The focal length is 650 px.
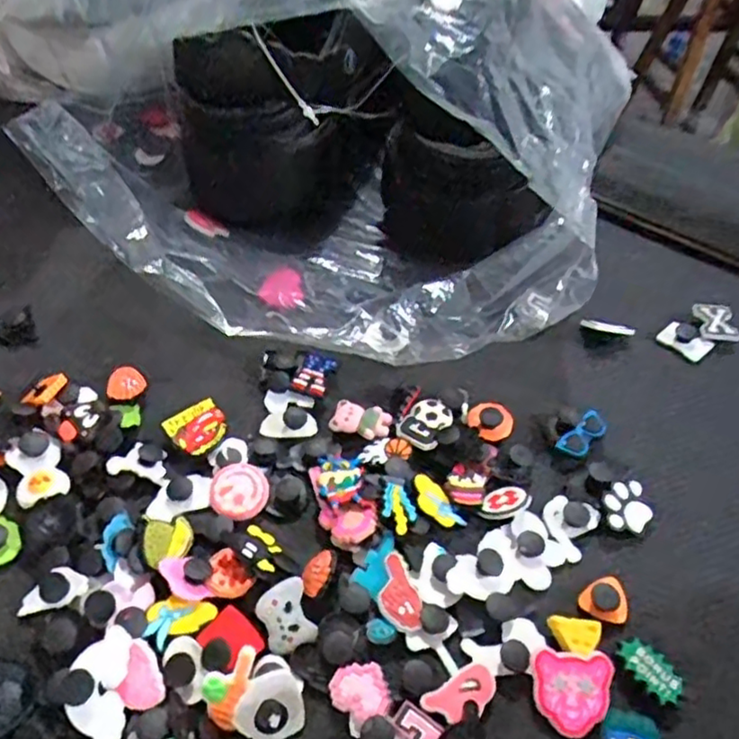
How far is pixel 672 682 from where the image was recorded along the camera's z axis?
245mm

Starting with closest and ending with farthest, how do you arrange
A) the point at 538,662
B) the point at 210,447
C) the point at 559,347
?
1. the point at 538,662
2. the point at 210,447
3. the point at 559,347

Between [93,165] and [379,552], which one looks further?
[93,165]

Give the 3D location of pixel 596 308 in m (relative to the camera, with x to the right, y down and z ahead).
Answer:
(0.173, -0.046, 0.495)

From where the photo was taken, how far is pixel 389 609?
25.9 centimetres

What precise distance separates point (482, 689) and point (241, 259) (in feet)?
0.846

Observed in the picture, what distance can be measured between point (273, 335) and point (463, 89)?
0.493ft

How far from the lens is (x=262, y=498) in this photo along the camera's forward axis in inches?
11.50

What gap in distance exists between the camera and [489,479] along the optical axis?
30.6 centimetres

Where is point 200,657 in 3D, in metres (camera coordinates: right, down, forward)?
(-0.064, 0.110, 0.248)

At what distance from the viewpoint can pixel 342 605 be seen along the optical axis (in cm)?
26.5

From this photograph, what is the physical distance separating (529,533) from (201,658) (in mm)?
144

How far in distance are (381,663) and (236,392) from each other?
0.499 ft

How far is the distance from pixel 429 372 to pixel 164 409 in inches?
5.33

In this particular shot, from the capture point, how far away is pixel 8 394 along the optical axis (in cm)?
33.1

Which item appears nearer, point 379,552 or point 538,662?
point 538,662

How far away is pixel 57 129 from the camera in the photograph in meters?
0.330

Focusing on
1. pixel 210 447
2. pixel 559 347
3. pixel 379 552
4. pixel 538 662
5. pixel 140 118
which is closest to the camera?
pixel 538 662

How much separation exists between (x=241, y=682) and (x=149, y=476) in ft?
0.343

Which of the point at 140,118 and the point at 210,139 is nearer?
the point at 210,139

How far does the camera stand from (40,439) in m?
0.307

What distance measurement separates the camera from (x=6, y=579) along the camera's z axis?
272mm

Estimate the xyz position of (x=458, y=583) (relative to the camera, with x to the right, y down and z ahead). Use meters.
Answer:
(0.036, 0.087, 0.265)
